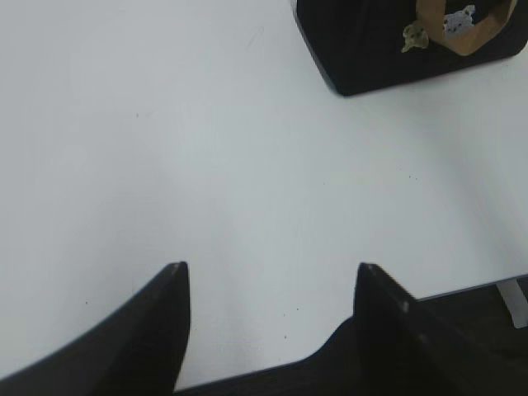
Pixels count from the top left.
What left-right shift would put the TCP in line with the black bag at (364, 49) in inches? Round it. Right: 4 inches
Quick one: in the hand's frame, is the black bag at (364, 49) up or down from the tool line, and how far in inches? Round it. Up: 2 inches
How far ahead of the fingertips, along the gripper's axis, is the black bag at (364, 49) in inches? Round it. 13 inches
